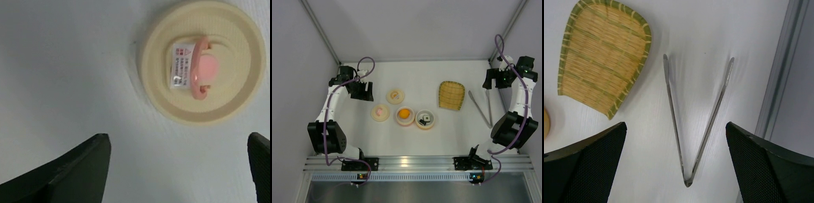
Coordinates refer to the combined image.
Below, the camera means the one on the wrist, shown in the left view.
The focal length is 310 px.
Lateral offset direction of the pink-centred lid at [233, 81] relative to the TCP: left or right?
right

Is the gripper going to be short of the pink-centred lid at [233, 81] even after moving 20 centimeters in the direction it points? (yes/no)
no

